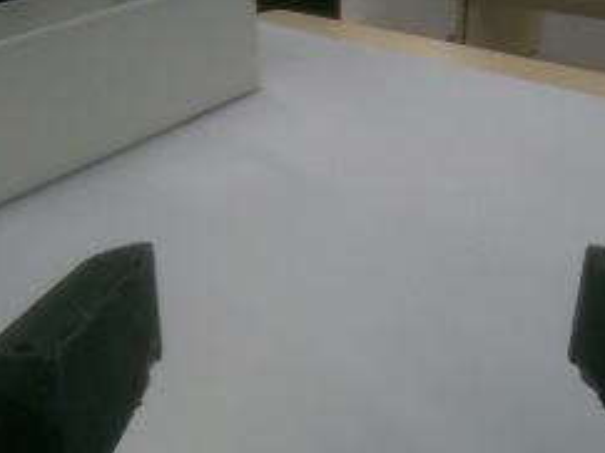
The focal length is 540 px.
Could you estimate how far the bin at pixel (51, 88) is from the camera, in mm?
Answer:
337 mm.
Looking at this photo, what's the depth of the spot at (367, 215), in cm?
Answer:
30.5 cm.
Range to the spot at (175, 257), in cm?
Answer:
29.3 cm.
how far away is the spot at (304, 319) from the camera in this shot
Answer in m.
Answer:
0.247 m.
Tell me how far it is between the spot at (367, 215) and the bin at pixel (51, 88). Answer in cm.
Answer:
20.9 cm.
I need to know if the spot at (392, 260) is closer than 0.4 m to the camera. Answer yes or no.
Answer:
Yes.
